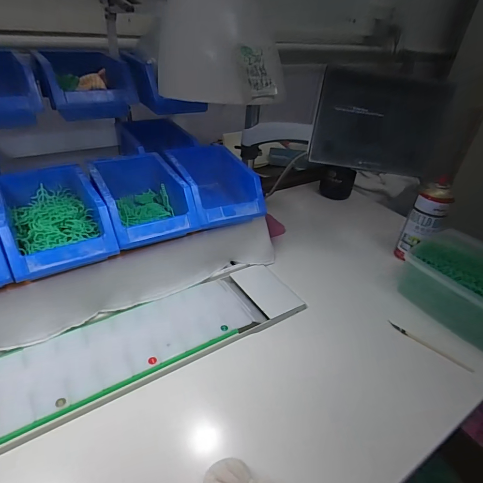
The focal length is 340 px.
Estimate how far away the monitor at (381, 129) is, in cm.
54.9
